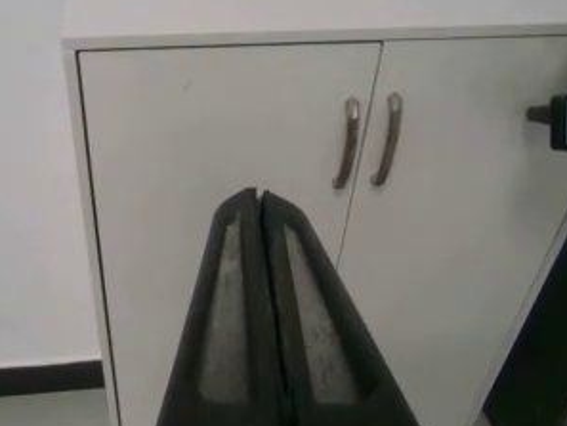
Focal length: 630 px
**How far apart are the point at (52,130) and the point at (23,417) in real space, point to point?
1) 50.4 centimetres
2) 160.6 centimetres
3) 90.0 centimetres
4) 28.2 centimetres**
1

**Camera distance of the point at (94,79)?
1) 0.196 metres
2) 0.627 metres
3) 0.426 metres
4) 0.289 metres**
3

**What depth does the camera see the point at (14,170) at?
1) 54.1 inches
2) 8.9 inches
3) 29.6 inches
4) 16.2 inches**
3

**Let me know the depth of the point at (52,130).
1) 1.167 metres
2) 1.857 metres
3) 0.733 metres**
3

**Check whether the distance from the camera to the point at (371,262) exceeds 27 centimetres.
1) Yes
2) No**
1

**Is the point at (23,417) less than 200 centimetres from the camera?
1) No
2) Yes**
2

